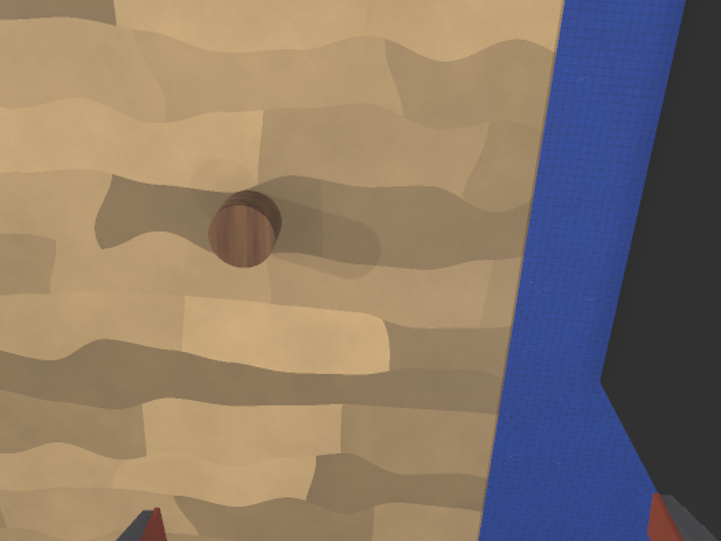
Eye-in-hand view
Which is the more faraway one, the spot at pixel (634, 21) or the cylinder near (245, 229)? Reply in plain English. Answer: The spot at pixel (634, 21) is further away.
What distance separates the spot at pixel (375, 244) from the camera (millimeters)? Reply in plain English. Answer: The depth is 428 mm.
Where along the depth axis is the spot at pixel (400, 133), counting from the camera (millimeters)? Reply in plain English. Answer: Maybe 400 mm.
What's the distance to the spot at pixel (532, 266) from the camera position (millimeters)? Reply in plain English. Answer: 1159 mm from the camera.
how much farther is the spot at pixel (593, 228) compared to the spot at pixel (111, 326)
(in millimeters) Reply in plain English. Answer: By about 671 mm.
Find the real distance, not the image one, between the cylinder near (245, 229) and the spot at pixel (532, 266). (in millimeters) Reply in plain English. Answer: That's roughly 843 mm.
The spot at pixel (36, 223): more than 800 mm from the lens or not? Answer yes or no. Answer: No
